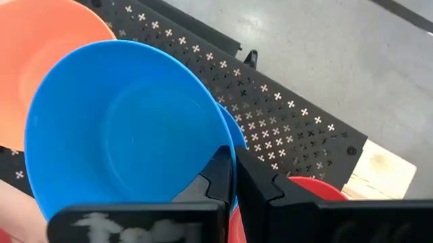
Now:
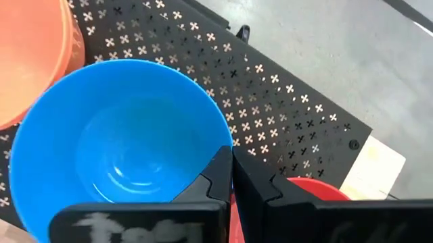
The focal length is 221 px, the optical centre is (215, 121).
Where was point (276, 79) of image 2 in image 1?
[279, 97]
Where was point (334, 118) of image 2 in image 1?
[332, 128]
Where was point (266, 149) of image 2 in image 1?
[272, 156]
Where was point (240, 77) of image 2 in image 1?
[248, 96]
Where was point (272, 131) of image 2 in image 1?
[277, 140]
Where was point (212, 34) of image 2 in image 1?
[224, 62]
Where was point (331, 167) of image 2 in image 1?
[332, 171]
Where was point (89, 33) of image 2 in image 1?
hidden
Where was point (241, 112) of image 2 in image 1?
[250, 125]
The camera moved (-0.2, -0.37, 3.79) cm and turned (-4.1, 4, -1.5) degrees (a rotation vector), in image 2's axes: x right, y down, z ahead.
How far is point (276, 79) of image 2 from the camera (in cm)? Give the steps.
In image 1: (279, 97)
Lens distortion: small
Without the rotation = (279, 97) rotated by (4.1, -4, 1.5) degrees = (264, 83)
Disparity in x = 264 - 276 = -12 px
Pixels from centre = 264 - 215 = 49 px
Depth = (focal length * move right - pixels from centre * move ahead) / disparity = (221 * (-0.2) - 49 * 3.79) / (-12) = (-44.2 - 185.71) / (-12) = -229.91 / (-12) = 19.2 cm
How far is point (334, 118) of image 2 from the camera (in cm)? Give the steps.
In image 1: (332, 128)
Lens distortion: small
Without the rotation = (332, 128) rotated by (4.1, -4, 1.5) degrees = (313, 115)
Disparity in x = 313 - 334 = -21 px
Pixels from centre = 313 - 215 = 98 px
Depth = (focal length * move right - pixels from centre * move ahead) / disparity = (221 * (-0.2) - 98 * 3.79) / (-21) = (-44.2 - 371.42) / (-21) = -415.62 / (-21) = 19.8 cm
